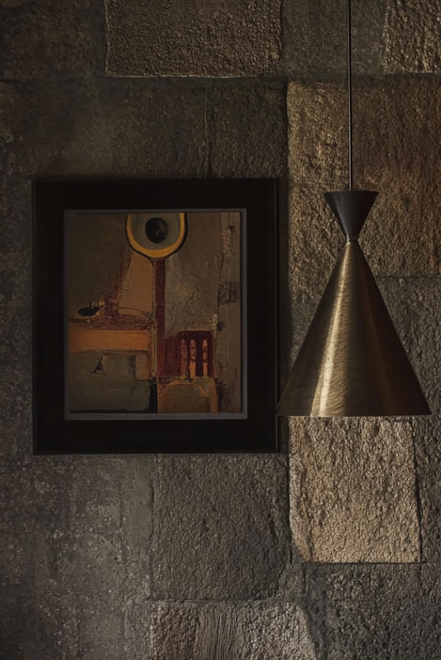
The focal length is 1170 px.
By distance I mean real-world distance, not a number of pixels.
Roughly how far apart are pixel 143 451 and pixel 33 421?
0.32 meters

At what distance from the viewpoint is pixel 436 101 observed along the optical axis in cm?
337

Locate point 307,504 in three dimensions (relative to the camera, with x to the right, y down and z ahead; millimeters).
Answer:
(246, 491, 3281)

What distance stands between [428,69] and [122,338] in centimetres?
114

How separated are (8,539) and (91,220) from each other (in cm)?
93

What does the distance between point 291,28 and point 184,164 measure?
48 cm

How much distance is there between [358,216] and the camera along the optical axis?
291 centimetres

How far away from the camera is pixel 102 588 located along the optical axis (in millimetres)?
3255

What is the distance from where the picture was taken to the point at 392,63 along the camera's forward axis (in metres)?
3.36

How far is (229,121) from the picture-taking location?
335 cm

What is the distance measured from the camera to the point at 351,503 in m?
3.28

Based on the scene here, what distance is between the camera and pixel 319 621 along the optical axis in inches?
129

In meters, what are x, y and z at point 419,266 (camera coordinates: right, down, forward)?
(0.56, -0.18, 3.33)

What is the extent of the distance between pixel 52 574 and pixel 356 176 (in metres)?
1.41

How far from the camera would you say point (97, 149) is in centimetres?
333

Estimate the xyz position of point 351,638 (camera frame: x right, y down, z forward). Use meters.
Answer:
(0.37, 0.87, 3.27)

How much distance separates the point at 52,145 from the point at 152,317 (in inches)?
22.0

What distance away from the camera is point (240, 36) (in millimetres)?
3350
